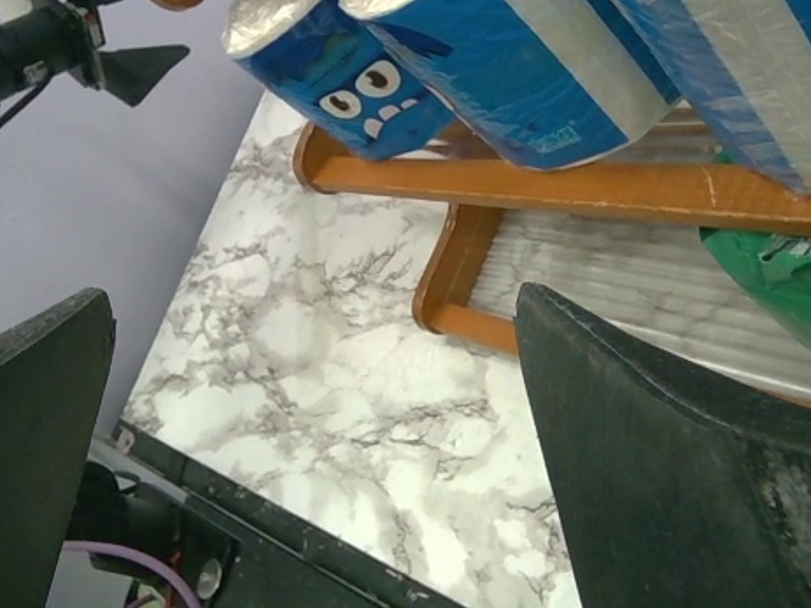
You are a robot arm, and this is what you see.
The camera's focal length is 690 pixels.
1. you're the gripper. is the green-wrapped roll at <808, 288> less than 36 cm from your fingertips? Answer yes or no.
yes
